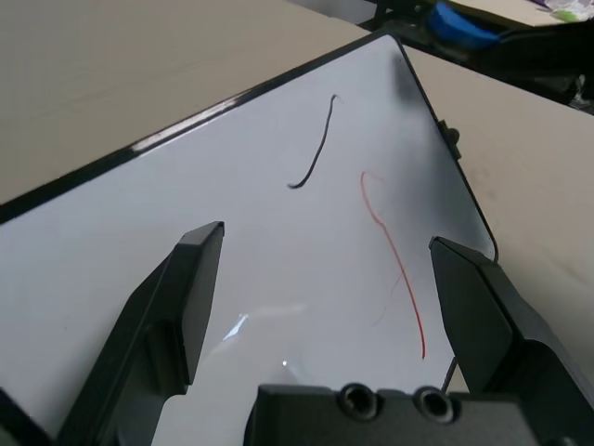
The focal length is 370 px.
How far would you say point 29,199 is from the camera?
0.298ft

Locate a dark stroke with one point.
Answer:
[317,154]

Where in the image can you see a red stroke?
[398,260]

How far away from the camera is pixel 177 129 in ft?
0.389
